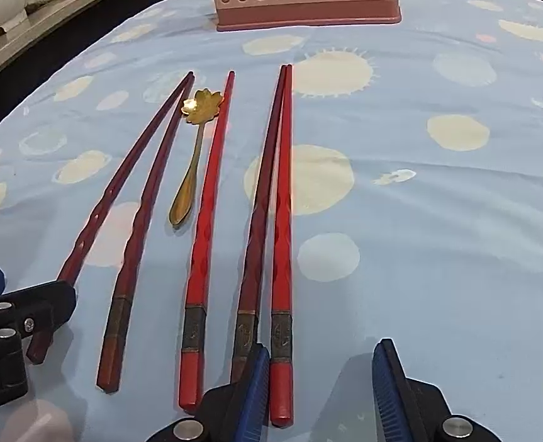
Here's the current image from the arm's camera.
Q1. Tell me how far into the scene the spot at pixel [491, 220] sits, measured from the camera. Report lengths in cm.
A1. 15.1

Q2. The spot at pixel [77, 241] to the spot at pixel [233, 368], how far in cm?
A2. 11.5

Q3. Which is farther out, the spot at pixel [77, 241] or the spot at pixel [526, 4]?
A3. spot at pixel [526, 4]

Q4. What is the depth value of the spot at pixel [183, 363] in cm?
A4. 12.9

